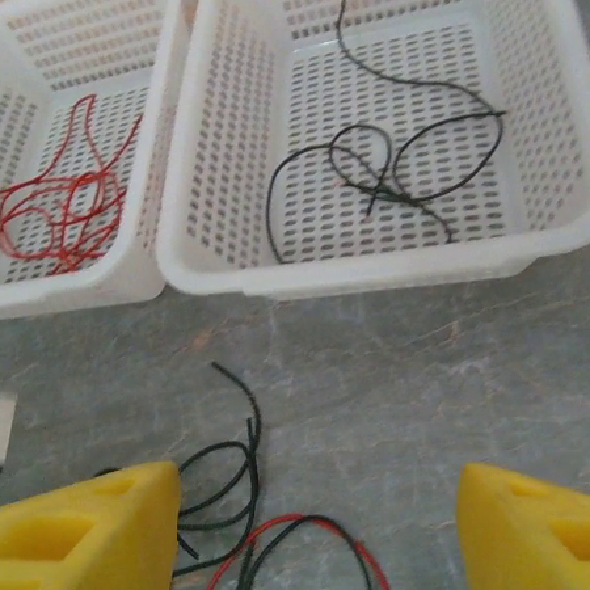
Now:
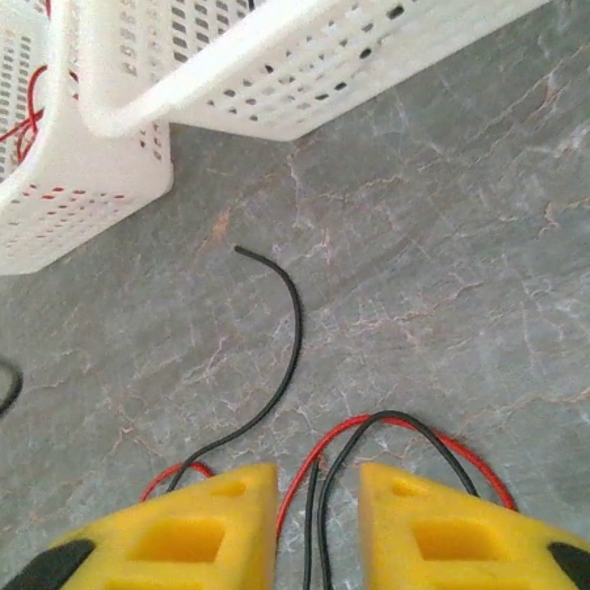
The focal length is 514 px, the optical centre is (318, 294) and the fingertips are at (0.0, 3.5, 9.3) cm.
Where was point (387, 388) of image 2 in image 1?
[316, 498]
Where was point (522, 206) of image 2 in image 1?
[425, 398]
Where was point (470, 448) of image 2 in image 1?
[367, 550]
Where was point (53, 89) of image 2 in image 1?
[130, 225]
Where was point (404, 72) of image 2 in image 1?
[369, 289]
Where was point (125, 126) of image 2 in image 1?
[203, 288]
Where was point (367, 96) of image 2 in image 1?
[340, 293]
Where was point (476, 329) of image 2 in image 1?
[384, 470]
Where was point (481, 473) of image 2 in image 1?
[372, 568]
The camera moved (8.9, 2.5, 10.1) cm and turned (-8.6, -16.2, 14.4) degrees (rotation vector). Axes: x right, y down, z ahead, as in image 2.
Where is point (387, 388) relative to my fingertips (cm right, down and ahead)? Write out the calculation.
Same point in image 1: (316, 498)
Lens distortion: small
Without the rotation = (316, 498) rotated by (8.6, 16.2, -14.4) degrees = (503, 397)
Parallax in x = 503 - 387 = 116 px
Pixels from centre = 503 - 318 = 185 px
Depth = (focal length * move right - pixels from centre * move ahead) / parallax = (514 * 8.9 - 185 * 10.1) / 116 = (4574.6 - 1868.5) / 116 = 2706.1 / 116 = 23.3 cm
Right of the camera = (x - centre x) * depth / focal length = (387 - 318) * 23.3 / 514 = 3.1 cm
Down from the camera = (y - centre y) * depth / focal length = (388 - 294) * 23.3 / 514 = 4.3 cm
Offset = (right, down, depth) - fingertips = (3.1, 4.3, 23.3) - (0.0, 3.5, 9.3) = (3.1, 0.8, 14.0) cm
Between the fingers? no
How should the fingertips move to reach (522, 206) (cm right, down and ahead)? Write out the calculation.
Same point in image 1: (425, 398)
Lens distortion: small
Without the rotation = (425, 398) rotated by (8.6, 16.2, -14.4) degrees = (602, 275)
Parallax in x = 602 - 522 = 80 px
Pixels from centre = 602 - 318 = 284 px
Depth = (focal length * move right - pixels from centre * move ahead) / parallax = (514 * 8.9 - 284 * 10.1) / 80 = (4574.6 - 2868.4) / 80 = 1706.2 / 80 = 21.3 cm
Right of the camera = (x - centre x) * depth / focal length = (522 - 318) * 21.3 / 514 = 8.5 cm
Down from the camera = (y - centre y) * depth / focal length = (206 - 294) * 21.3 / 514 = -3.6 cm
Offset = (right, down, depth) - fingertips = (8.5, -3.6, 21.3) - (0.0, 3.5, 9.3) = (8.5, -7.1, 12.0) cm
Between the fingers? no
